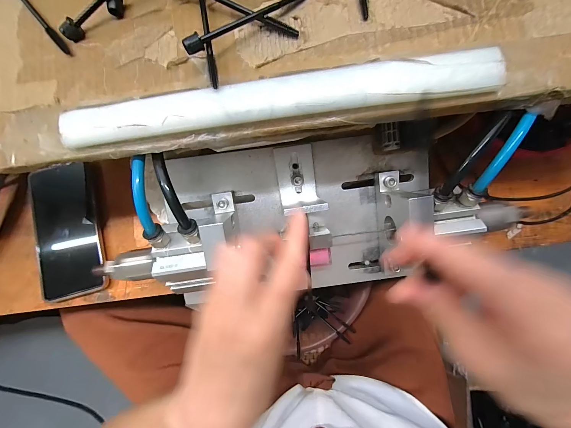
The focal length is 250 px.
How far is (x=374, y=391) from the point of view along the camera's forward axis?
354 mm

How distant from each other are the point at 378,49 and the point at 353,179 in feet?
0.377

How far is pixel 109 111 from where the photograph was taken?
16.2 centimetres

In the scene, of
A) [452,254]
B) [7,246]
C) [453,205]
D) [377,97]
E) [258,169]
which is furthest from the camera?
[7,246]

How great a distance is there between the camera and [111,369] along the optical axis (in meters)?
0.346

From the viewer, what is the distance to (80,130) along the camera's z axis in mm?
164

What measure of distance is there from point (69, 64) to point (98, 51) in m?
0.023

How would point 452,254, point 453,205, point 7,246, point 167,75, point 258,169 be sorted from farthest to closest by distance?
point 7,246, point 258,169, point 453,205, point 167,75, point 452,254

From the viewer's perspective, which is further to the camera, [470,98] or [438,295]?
[470,98]

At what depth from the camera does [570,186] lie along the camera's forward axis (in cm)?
29.6

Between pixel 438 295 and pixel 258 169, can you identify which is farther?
pixel 258 169

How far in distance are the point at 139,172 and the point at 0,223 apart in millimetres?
292

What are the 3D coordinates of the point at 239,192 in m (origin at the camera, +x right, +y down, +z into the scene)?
(-0.047, -0.022, 0.253)

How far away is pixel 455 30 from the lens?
16.9cm

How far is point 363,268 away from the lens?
0.894 feet

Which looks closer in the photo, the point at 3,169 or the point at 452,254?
the point at 452,254

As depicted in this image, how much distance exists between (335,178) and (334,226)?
0.168 ft

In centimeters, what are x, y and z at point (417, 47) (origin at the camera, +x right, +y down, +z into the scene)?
(9.1, -11.4, 16.8)

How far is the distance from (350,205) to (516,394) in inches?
6.93

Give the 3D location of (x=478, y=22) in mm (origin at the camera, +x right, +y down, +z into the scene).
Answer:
(133, -132, 169)

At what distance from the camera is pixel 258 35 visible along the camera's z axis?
180mm

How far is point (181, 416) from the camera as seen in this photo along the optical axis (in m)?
0.151

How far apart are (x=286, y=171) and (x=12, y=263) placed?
1.208 ft
